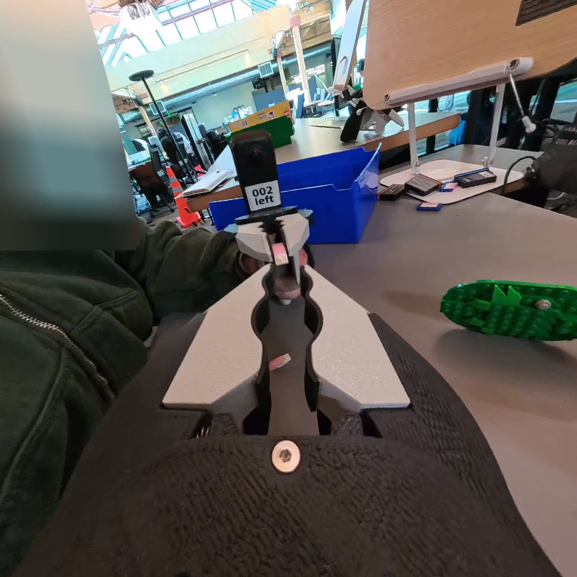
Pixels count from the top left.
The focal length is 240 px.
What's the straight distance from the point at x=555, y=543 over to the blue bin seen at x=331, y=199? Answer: 35.6 cm
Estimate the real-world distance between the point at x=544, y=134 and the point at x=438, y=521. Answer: 255.4 cm
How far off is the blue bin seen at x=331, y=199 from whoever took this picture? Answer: 35.6 cm
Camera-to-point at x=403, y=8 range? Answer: 41.7 cm
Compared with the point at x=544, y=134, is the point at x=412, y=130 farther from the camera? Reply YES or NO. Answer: NO
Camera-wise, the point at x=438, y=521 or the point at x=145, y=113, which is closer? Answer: the point at x=438, y=521
